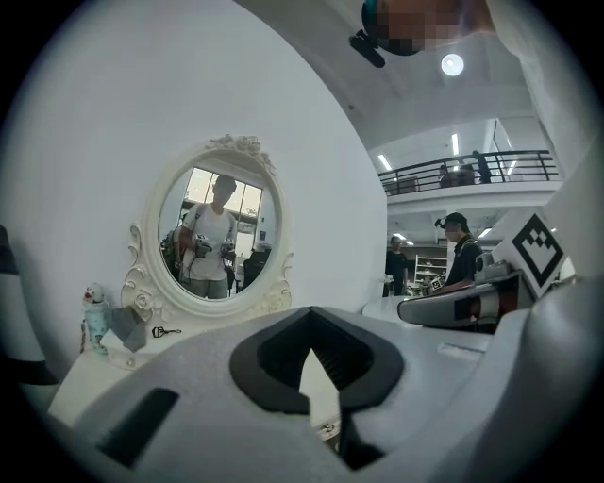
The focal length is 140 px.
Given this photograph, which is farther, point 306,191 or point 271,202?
point 306,191

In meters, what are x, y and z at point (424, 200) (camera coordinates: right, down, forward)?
(2.730, -0.908, 2.719)

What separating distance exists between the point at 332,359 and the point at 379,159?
5.559 metres

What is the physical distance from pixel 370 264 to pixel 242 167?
4.265ft

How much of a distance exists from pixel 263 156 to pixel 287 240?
38.5 centimetres

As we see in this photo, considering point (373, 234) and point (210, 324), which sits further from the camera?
point (373, 234)

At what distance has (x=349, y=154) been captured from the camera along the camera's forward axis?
111.5cm

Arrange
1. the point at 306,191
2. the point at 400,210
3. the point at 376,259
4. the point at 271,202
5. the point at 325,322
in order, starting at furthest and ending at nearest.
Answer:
the point at 400,210, the point at 376,259, the point at 306,191, the point at 271,202, the point at 325,322

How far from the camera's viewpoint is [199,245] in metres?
0.452

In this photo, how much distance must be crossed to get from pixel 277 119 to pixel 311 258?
778 millimetres

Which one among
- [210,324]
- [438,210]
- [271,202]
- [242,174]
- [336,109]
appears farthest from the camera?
[438,210]

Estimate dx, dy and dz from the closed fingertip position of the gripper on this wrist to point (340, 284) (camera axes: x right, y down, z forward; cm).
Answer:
(22.7, 26.5, 85.6)

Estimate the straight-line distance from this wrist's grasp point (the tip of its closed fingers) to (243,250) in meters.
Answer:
0.529

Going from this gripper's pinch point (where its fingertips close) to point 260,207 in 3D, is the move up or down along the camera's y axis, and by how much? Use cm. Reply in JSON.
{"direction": "up", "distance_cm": 19.7}

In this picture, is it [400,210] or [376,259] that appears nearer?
[376,259]

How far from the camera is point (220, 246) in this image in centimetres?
50.4

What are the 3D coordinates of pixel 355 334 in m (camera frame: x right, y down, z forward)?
(0.025, 0.050, 0.065)

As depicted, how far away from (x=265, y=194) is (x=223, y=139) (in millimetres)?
291

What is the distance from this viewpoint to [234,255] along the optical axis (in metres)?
0.539

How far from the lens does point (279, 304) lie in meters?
0.592

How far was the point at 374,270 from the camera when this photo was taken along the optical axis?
4.515 feet

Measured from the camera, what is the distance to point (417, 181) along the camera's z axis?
310.5 centimetres

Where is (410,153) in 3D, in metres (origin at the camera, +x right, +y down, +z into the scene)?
(3.360, -2.813, 3.638)

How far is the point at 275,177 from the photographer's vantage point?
59.8 centimetres

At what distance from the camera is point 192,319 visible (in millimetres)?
381

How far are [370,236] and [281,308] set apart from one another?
1076mm

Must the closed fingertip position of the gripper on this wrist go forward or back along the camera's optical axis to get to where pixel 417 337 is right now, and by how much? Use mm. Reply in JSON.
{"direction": "back", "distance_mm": 59}
